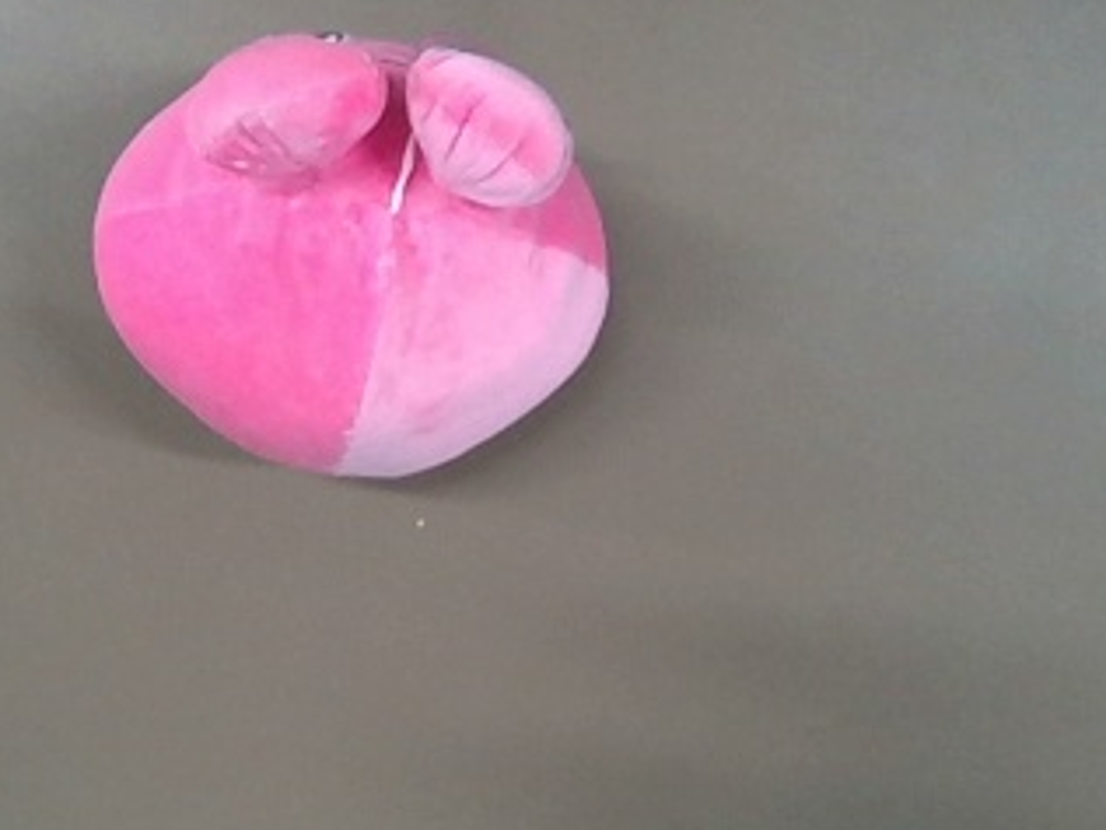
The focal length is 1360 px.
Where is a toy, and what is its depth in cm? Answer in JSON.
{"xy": [351, 278], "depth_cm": 43.6}
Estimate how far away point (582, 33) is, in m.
0.56
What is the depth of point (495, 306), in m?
0.46
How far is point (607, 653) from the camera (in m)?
0.59
